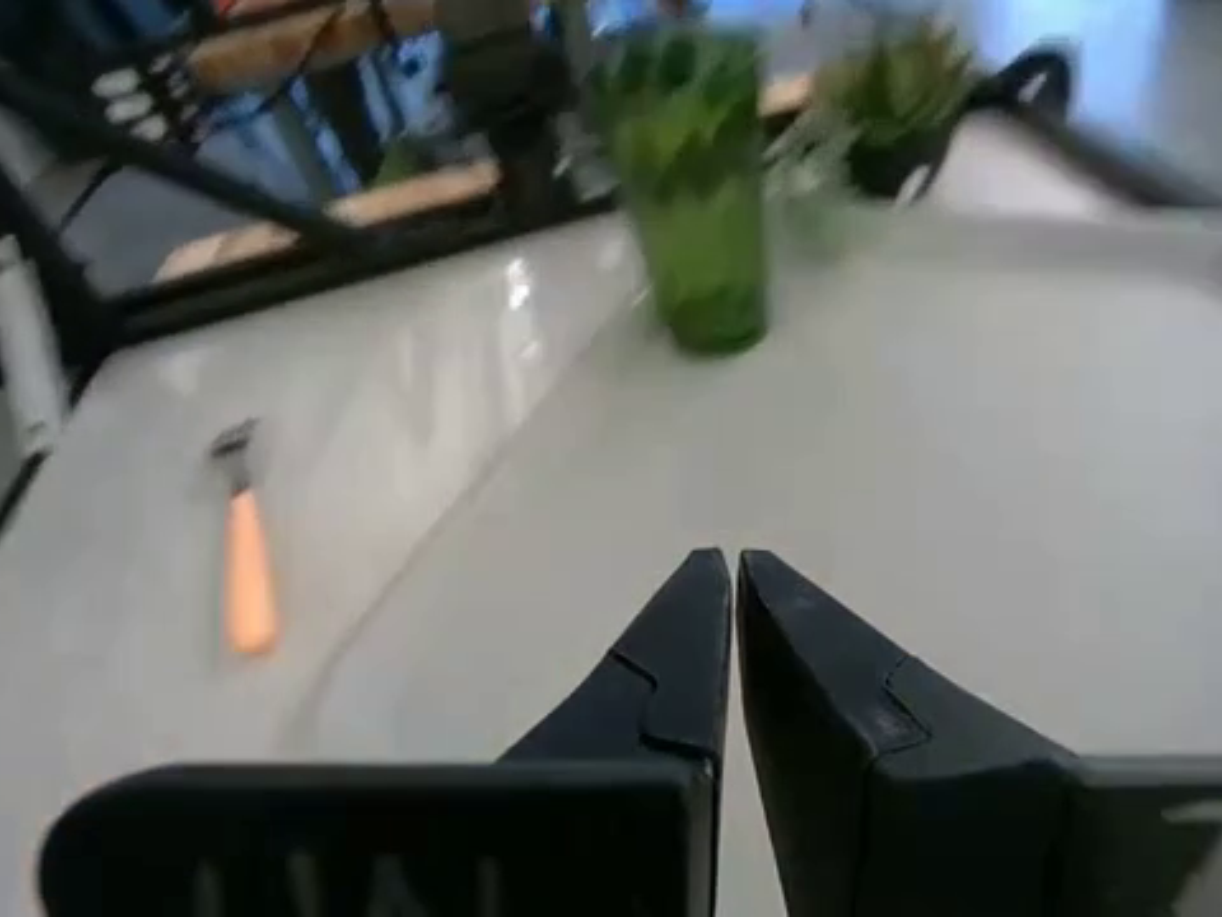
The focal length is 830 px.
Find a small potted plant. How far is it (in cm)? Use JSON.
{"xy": [894, 87], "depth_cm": 49.4}
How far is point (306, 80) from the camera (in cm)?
146.4
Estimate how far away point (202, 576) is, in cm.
42.7
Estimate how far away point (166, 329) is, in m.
0.63
